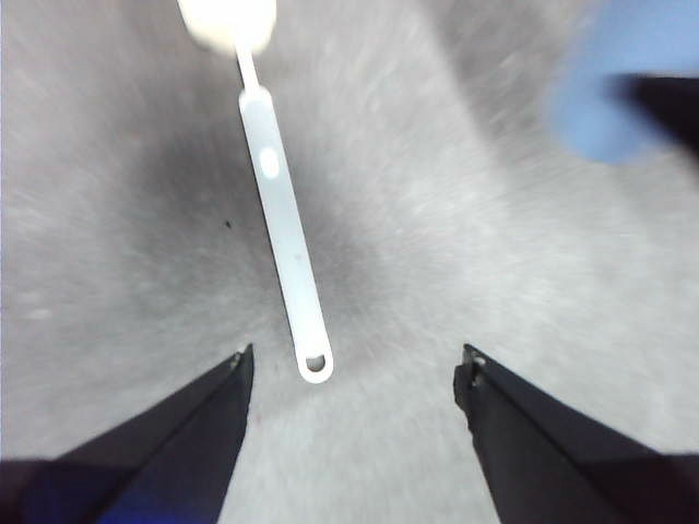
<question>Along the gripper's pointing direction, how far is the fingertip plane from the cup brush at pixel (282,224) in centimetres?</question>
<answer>16.6 cm</answer>
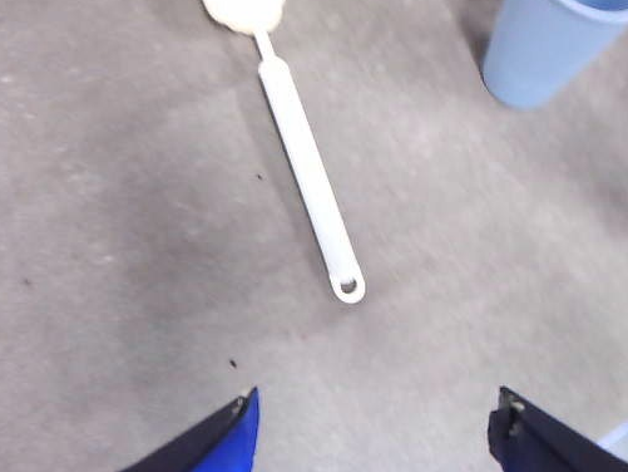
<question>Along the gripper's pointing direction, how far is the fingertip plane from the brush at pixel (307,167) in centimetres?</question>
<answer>26.1 cm</answer>
